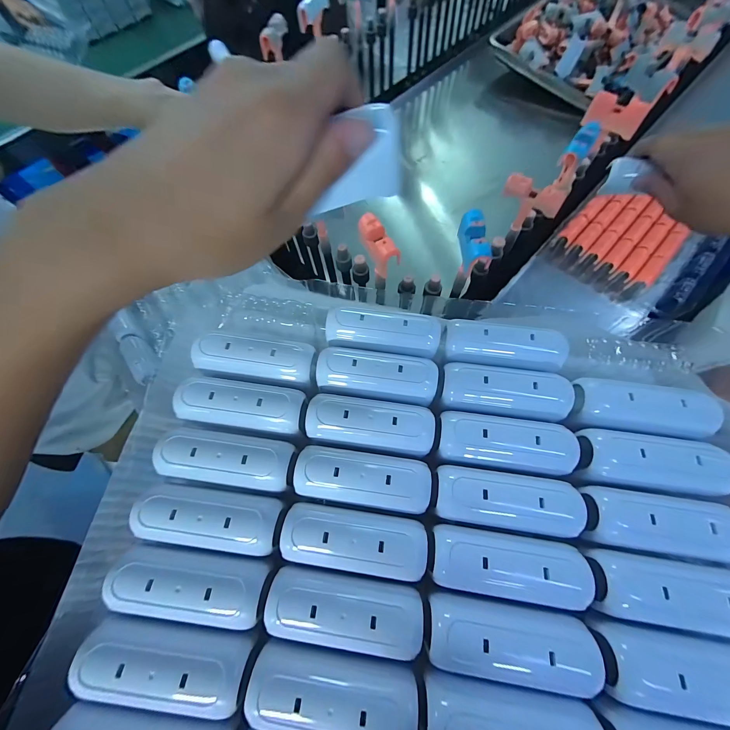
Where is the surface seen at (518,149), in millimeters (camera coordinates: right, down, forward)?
(524, -737, 1052)

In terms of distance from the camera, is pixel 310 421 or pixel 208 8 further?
pixel 208 8

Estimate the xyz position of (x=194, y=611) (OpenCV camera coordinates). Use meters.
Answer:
(-0.079, 0.115, 0.143)

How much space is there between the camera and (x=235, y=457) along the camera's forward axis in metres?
0.169

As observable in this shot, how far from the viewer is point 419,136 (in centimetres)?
107.6

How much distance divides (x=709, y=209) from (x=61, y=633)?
57.1cm

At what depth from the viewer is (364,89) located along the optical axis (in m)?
0.833

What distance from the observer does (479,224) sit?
37.5 centimetres

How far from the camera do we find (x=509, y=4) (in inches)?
41.47

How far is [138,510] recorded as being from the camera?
160mm

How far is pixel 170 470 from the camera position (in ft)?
0.547

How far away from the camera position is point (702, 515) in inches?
6.20

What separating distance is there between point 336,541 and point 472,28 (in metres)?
1.473

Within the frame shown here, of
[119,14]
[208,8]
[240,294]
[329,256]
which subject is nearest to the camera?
[240,294]

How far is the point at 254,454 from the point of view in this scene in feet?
0.560

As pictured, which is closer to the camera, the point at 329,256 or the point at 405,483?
the point at 405,483

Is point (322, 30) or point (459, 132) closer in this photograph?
point (322, 30)

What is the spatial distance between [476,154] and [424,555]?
1407 millimetres

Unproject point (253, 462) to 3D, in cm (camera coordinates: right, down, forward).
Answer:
(-6.2, 5.4, 16.9)

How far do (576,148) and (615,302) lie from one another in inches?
13.07

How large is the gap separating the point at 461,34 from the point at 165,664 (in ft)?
4.875

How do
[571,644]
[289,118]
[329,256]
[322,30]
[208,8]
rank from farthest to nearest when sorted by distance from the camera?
[208,8]
[322,30]
[329,256]
[571,644]
[289,118]

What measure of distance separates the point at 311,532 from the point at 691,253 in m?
0.884
